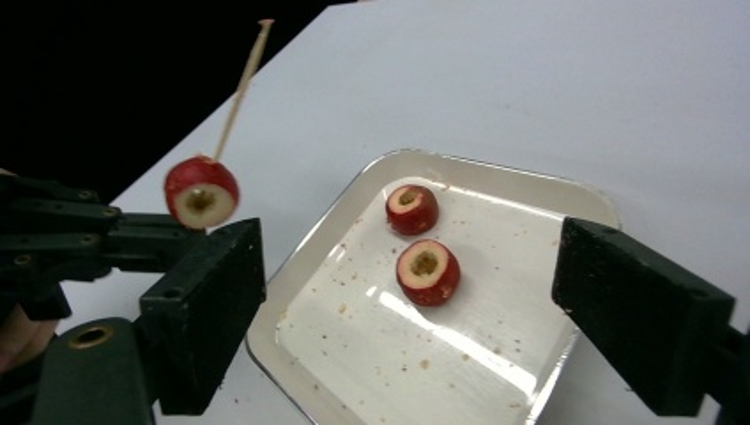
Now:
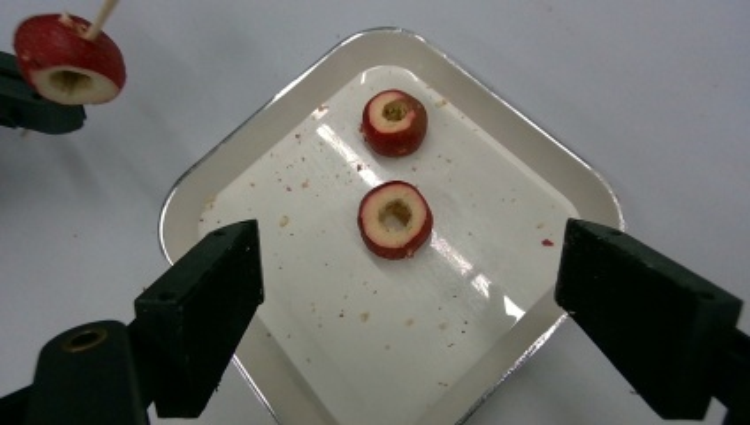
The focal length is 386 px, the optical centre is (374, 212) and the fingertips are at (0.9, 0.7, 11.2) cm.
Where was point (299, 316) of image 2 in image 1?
[368, 381]
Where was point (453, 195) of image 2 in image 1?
[474, 245]
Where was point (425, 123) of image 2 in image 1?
[434, 201]
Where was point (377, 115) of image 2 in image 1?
[395, 204]
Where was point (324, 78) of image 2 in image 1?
[354, 201]
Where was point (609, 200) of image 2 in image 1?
[604, 205]
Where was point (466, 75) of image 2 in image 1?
[453, 158]
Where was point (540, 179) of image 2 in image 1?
[542, 210]
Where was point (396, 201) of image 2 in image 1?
[423, 255]
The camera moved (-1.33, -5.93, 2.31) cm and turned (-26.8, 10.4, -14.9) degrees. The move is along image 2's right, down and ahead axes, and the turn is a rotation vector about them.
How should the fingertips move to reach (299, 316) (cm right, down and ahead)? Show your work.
In image 1: (368, 381)
Lens distortion: small
Without the rotation = (368, 381) rotated by (26.8, -10.4, 14.9) degrees = (281, 178)
Shift in y = 178 - 316 = -138 px
Pixels from centre = 178 - 212 = -34 px
Depth = (focal length × move down - pixels from centre × move ahead) / shift = (386 × (-5.93) - (-34) × 2.31) / (-138) = (-2288.98 - (-78.54)) / (-138) = -2210.44 / (-138) = 16.0 cm
Right of the camera = (x - centre x) × depth / focal length = (299 - 374) × 16.0 / 386 = -3.1 cm
Down from the camera = (y - centre y) × depth / focal length = (316 - 212) × 16.0 / 386 = 4.3 cm
From the fingertips = (right, down, depth) - fingertips = (-3.1, 4.3, 16.0) - (0.9, 0.7, 11.2) = (-4.0, 3.6, 4.8) cm
If I closed now, would that point be between the fingertips? no
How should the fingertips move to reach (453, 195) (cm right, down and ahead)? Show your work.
In image 1: (474, 245)
Lens distortion: small
Without the rotation = (474, 245) rotated by (26.8, -10.4, 14.9) degrees = (417, 77)
Shift in y = 77 - 195 = -118 px
Pixels from centre = 77 - 212 = -135 px
Depth = (focal length × move down - pixels from centre × move ahead) / shift = (386 × (-5.93) - (-135) × 2.31) / (-118) = (-2288.98 - (-311.85)) / (-118) = -1977.13 / (-118) = 16.8 cm
Right of the camera = (x - centre x) × depth / focal length = (453 - 374) × 16.8 / 386 = 3.4 cm
Down from the camera = (y - centre y) × depth / focal length = (195 - 212) × 16.8 / 386 = -0.7 cm
From the fingertips = (right, down, depth) - fingertips = (3.4, -0.7, 16.8) - (0.9, 0.7, 11.2) = (2.5, -1.4, 5.6) cm
If I closed now, would that point be between the fingertips? no
